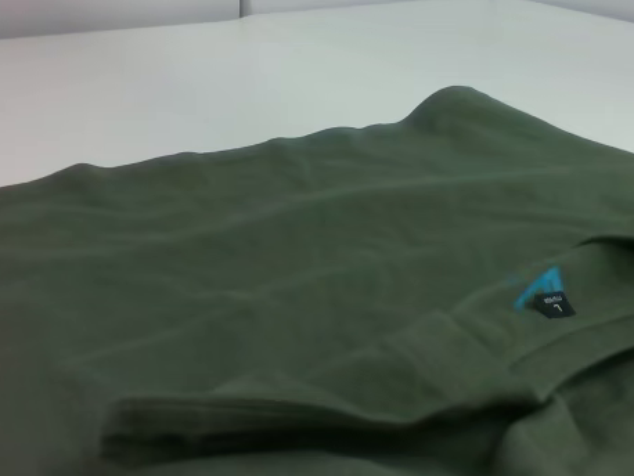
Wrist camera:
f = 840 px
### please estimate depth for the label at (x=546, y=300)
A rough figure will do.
0.38 metres

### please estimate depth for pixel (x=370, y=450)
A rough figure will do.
0.30 metres

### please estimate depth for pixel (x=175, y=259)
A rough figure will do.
0.43 metres

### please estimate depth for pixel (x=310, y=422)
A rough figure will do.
0.30 metres

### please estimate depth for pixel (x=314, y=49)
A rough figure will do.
0.89 metres

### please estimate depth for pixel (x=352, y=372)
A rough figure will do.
0.33 metres

